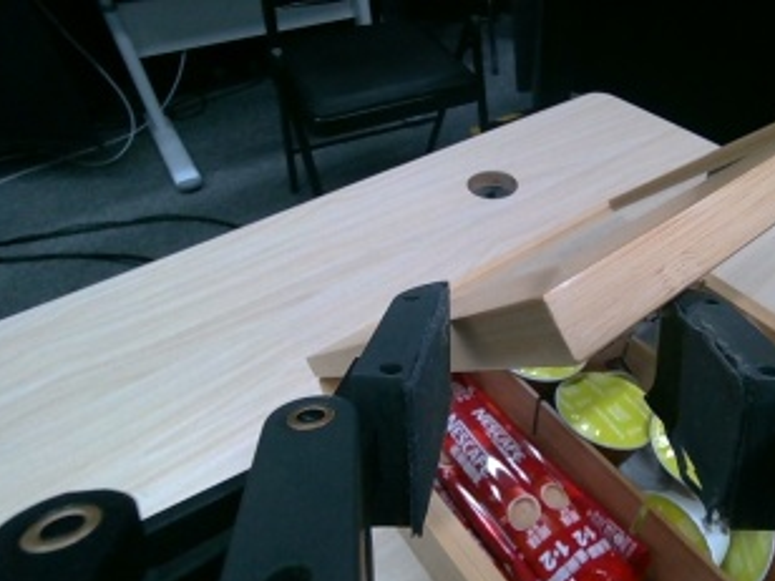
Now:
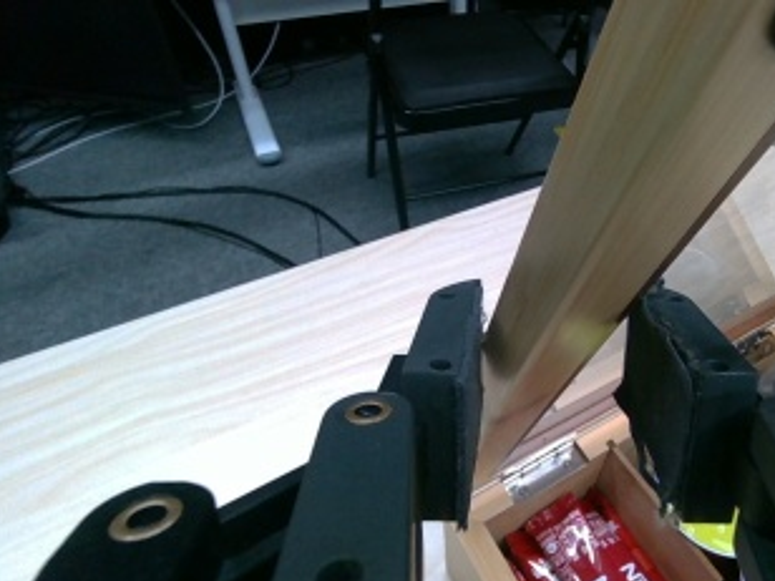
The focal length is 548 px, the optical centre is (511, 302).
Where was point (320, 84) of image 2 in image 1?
[235, 109]
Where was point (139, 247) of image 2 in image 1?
[62, 285]
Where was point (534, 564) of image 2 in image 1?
hidden
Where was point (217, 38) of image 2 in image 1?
[121, 73]
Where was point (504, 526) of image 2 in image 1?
hidden
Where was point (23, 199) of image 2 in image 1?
out of view
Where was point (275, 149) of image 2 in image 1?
[195, 176]
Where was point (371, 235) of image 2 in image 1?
hidden
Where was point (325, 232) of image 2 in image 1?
hidden
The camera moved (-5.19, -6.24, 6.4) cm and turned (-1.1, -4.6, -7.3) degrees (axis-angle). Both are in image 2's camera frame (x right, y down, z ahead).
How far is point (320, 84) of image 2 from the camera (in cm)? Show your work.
In image 1: (235, 109)
Lens distortion: small
Without the rotation = (235, 109) rotated by (1.1, 4.6, 7.3) degrees = (312, 74)
Parallax in y = 74 - 84 = -10 px
Pixels from centre = 74 - 302 = -228 px
Depth = (focal length · move down - pixels from centre · move ahead) / parallax = (548 · (-6.24) - (-228) · 6.4) / (-10) = (-3419.52 - (-1459.2)) / (-10) = -1960.32 / (-10) = 196.0 cm
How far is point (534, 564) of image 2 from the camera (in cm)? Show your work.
In image 1: hidden, so can't triangulate
Depth ≈ 23.6 cm
